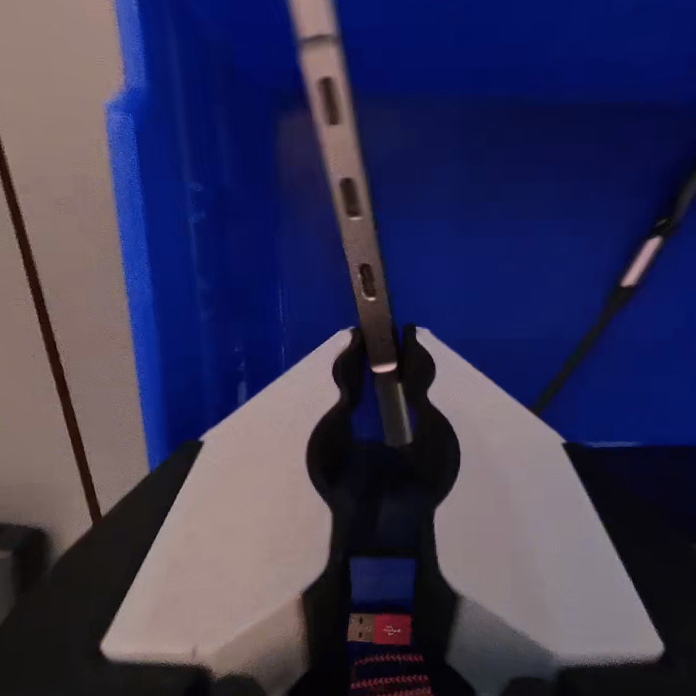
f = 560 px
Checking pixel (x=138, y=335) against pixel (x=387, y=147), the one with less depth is pixel (x=138, y=335).
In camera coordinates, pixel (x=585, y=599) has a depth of 6.4 centimeters.
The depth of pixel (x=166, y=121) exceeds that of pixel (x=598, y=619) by 6.1 centimeters.
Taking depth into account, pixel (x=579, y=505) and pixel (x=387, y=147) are 15.7 centimeters apart.
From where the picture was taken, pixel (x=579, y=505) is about 7.8 centimeters away.
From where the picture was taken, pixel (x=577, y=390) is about 21.8 centimeters away.
